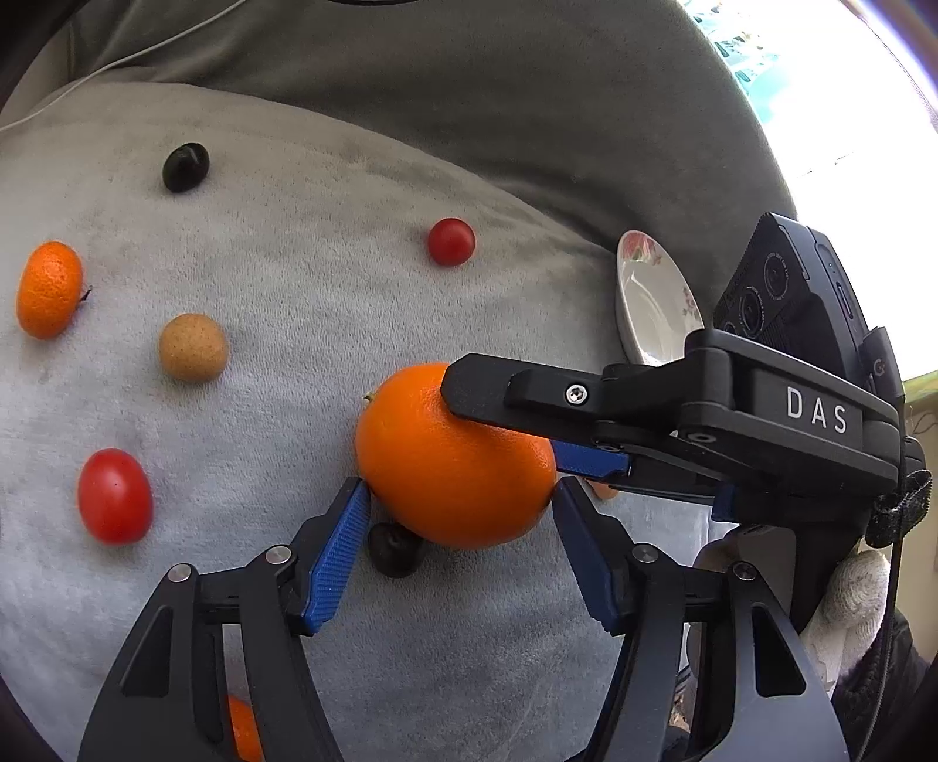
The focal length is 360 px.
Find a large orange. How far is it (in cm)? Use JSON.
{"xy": [467, 485], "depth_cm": 10.2}
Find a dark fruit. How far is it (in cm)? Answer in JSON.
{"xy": [190, 167], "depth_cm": 10.4}
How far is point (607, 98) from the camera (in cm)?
16.7
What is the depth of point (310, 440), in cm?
13.1
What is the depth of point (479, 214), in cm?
20.5
